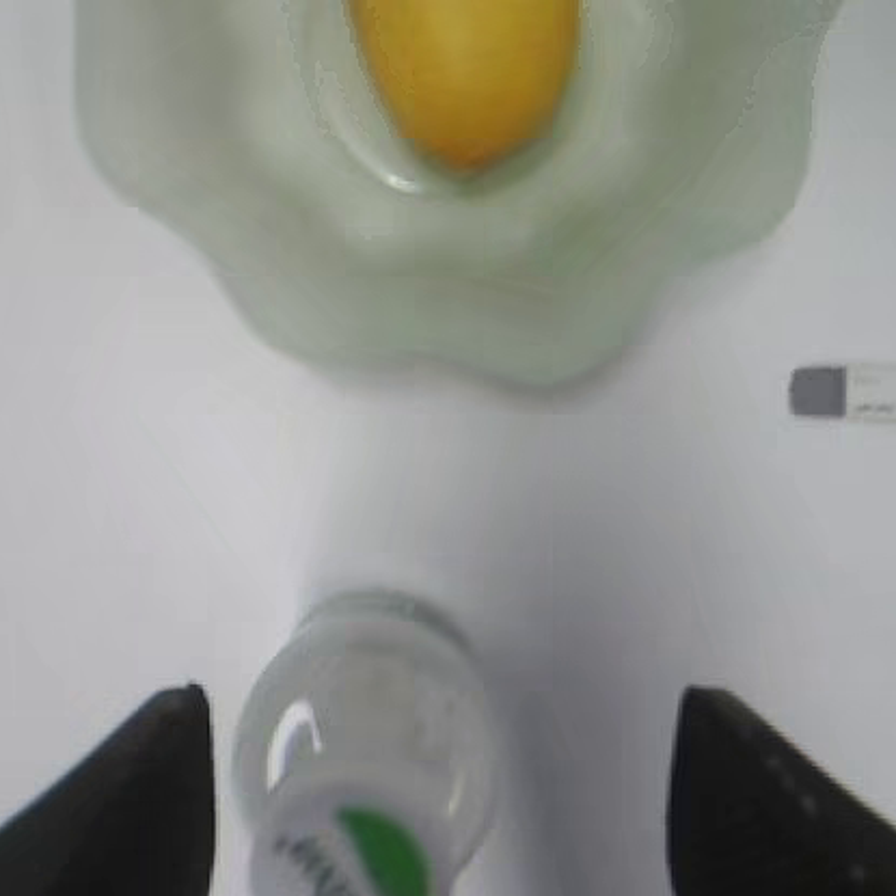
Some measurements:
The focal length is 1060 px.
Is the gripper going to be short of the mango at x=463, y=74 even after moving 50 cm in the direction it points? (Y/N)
N

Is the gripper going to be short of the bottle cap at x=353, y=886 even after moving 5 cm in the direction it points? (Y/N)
N

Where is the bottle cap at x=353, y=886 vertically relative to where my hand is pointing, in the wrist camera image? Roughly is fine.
Down 4 cm

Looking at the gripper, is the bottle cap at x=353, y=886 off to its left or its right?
Left

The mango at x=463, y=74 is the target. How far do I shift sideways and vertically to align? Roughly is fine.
Right 1 cm / up 7 cm

